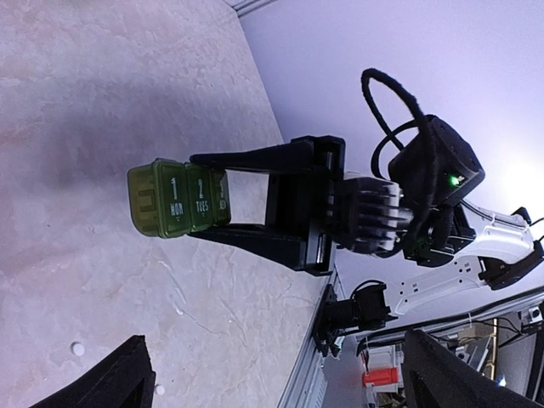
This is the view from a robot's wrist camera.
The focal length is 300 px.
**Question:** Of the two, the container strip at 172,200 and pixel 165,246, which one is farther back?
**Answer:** pixel 165,246

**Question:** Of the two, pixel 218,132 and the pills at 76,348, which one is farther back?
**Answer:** pixel 218,132

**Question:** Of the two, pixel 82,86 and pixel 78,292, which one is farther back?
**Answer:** pixel 82,86

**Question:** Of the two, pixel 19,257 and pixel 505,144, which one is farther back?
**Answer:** pixel 505,144

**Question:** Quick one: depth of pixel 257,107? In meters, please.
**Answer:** 0.588 m

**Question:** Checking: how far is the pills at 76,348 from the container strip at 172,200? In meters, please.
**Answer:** 0.118 m

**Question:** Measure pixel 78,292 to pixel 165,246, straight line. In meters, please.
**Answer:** 0.100 m

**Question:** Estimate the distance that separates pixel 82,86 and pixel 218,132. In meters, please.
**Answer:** 0.224 m

